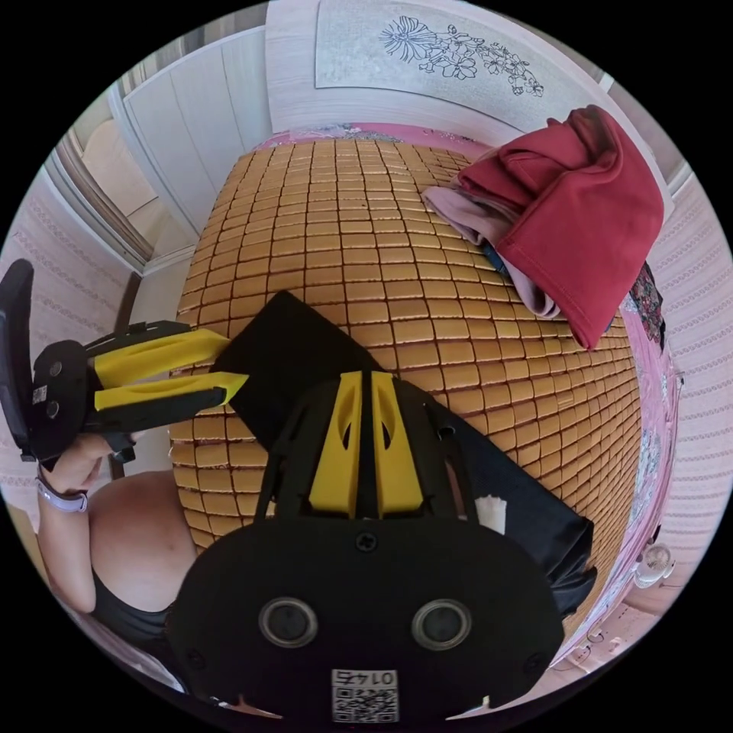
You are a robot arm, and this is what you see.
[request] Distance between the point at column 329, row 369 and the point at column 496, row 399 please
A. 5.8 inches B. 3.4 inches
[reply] A.
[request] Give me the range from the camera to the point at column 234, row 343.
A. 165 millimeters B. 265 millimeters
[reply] A.
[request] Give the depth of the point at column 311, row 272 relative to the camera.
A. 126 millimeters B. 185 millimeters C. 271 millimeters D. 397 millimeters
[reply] B.
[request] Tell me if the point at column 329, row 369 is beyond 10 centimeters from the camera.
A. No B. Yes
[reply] B.
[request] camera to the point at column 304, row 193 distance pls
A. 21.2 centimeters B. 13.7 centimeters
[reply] A.
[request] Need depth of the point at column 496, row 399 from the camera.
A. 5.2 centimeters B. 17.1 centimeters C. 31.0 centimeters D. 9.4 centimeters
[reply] B.
